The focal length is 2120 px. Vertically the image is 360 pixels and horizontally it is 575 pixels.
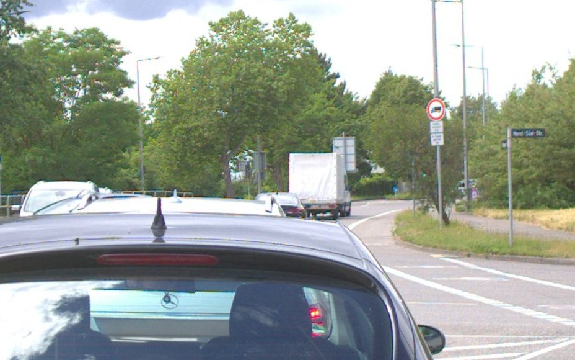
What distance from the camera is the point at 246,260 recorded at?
5.38m

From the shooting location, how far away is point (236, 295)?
510 centimetres

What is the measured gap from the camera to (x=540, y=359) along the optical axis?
19764 millimetres

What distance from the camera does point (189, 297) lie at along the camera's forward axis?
5.13m

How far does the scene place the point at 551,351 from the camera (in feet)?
67.5

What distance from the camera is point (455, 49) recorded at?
2628 inches

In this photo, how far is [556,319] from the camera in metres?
25.5

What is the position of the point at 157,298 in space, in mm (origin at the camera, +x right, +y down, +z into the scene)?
(-319, 287, 5183)

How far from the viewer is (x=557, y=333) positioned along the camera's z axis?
23.3m

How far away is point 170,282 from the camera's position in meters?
5.21
